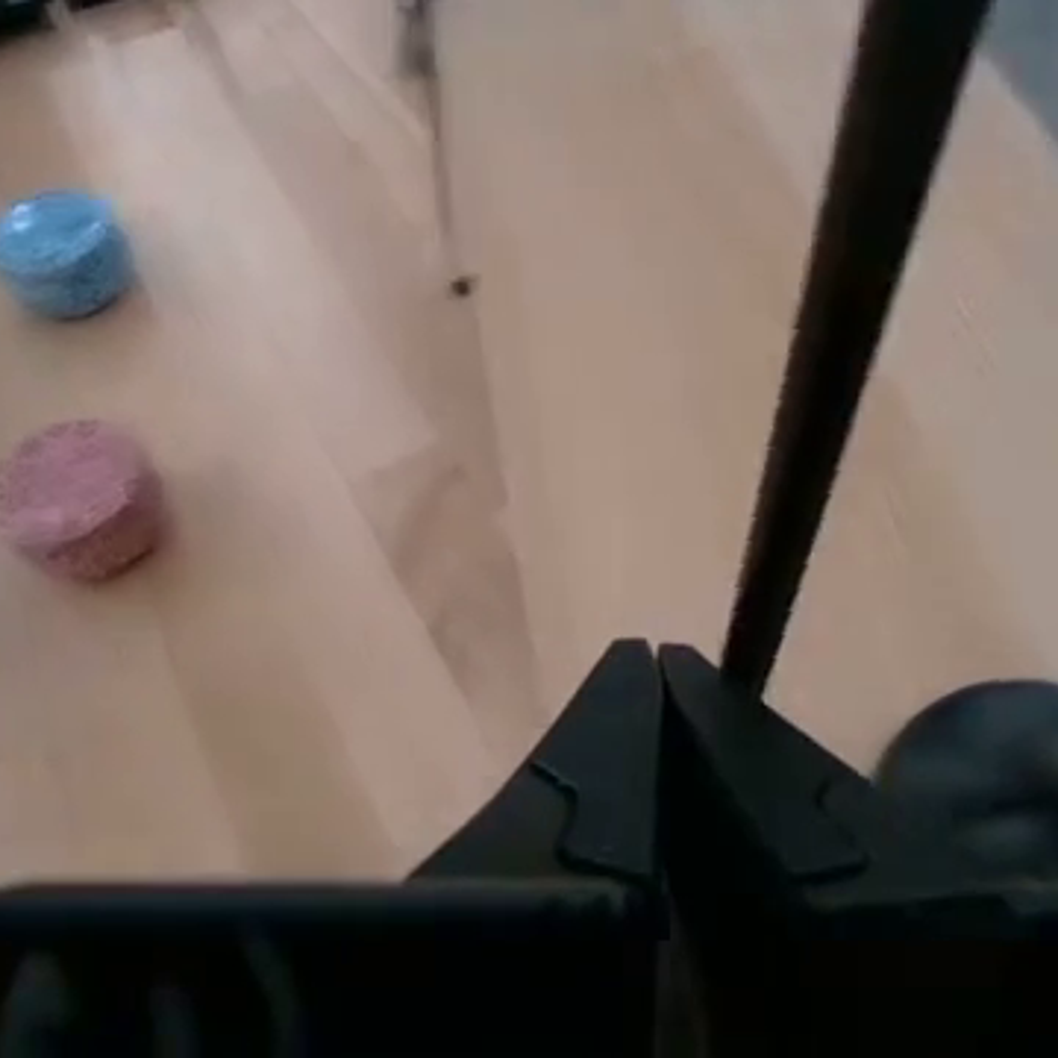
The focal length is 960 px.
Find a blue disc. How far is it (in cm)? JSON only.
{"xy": [57, 236], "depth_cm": 46.4}
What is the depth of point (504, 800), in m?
0.068
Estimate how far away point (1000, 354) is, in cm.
25.8
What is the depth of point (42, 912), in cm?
3.4
